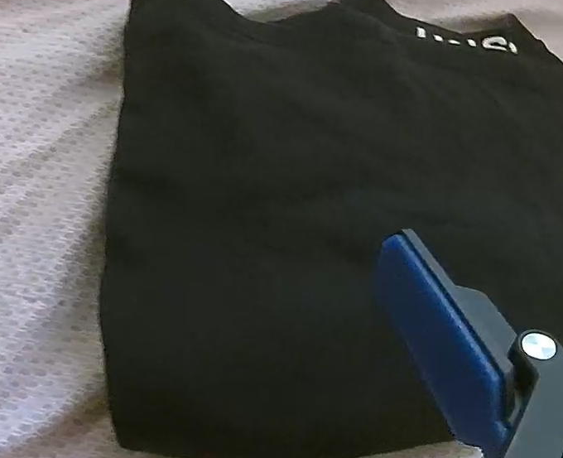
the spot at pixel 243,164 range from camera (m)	0.199
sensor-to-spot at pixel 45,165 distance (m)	0.196
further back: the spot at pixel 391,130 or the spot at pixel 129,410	spot at pixel 391,130
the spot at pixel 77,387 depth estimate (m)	0.158
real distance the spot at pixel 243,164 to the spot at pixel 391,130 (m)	0.079
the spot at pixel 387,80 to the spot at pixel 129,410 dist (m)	0.206
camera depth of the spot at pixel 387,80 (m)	0.263
